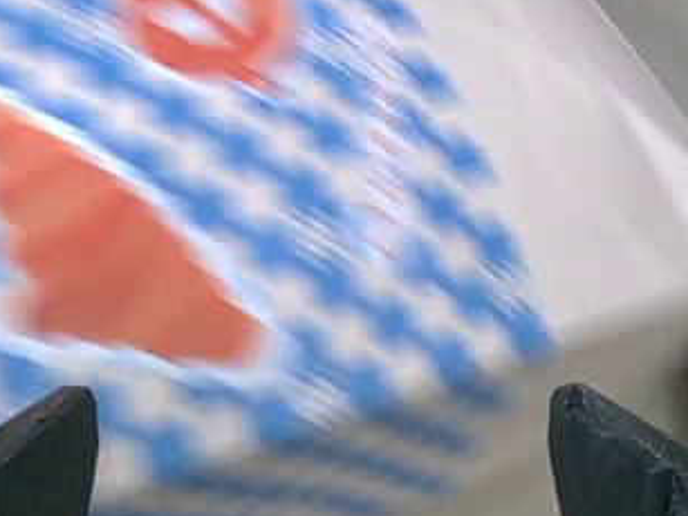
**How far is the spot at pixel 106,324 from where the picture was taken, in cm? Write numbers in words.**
seventeen centimetres

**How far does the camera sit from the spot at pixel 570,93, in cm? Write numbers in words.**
twenty-six centimetres

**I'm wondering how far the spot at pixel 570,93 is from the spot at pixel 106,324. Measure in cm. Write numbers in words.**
fifteen centimetres

